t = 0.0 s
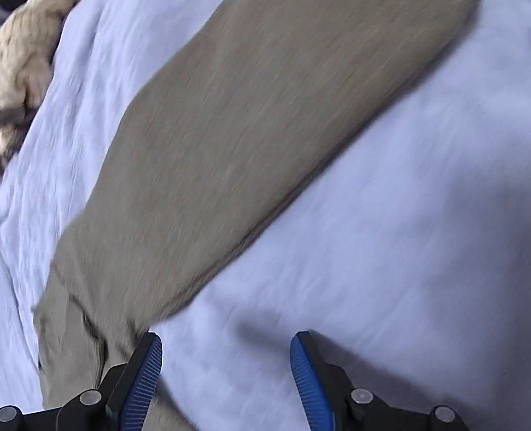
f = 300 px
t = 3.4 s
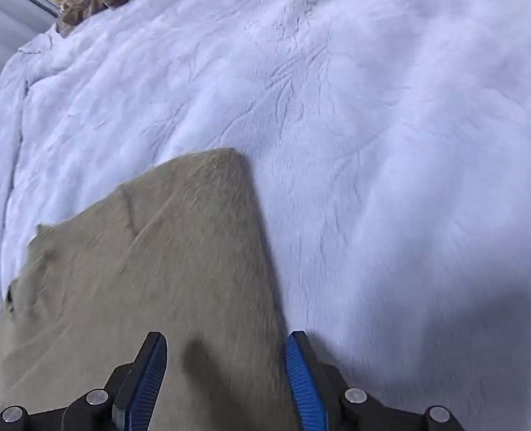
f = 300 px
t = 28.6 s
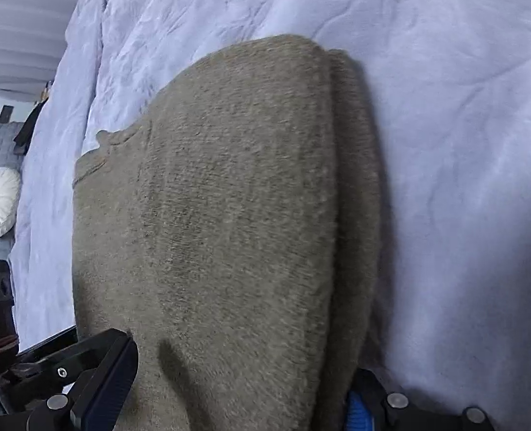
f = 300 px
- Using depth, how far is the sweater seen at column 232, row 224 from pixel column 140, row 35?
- About 28.5 cm.
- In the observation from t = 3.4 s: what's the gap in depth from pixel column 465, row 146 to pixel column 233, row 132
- About 5.1 cm.
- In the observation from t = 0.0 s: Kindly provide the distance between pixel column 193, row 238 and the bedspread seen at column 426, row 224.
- About 12.4 cm.
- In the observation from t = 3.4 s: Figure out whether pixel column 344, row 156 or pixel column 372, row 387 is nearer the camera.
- Pixel column 372, row 387.
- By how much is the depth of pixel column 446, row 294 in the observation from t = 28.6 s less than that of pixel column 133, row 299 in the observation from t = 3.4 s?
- 8.2 cm.
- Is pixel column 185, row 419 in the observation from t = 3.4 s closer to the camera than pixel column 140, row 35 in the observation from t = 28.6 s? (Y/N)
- Y.
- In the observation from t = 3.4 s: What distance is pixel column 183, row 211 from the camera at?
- About 16.0 cm.
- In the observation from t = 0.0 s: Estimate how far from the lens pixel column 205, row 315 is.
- About 16.1 cm.
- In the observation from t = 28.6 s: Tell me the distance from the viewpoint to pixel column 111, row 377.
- About 7.7 cm.
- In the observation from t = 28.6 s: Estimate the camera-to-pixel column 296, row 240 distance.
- About 7.5 cm.
